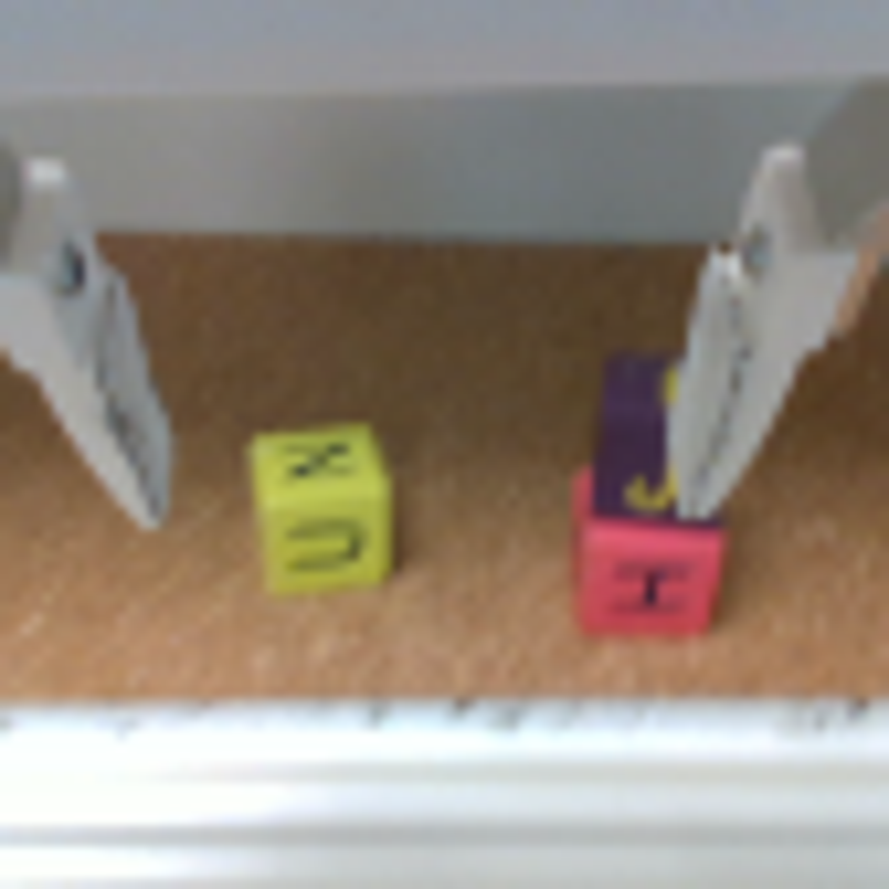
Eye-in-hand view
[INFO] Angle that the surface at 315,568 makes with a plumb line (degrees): 0
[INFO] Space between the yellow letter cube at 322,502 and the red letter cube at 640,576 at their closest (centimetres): 5.0
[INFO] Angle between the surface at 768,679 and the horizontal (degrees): 0
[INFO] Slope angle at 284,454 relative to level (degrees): 5
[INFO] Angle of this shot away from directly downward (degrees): 56
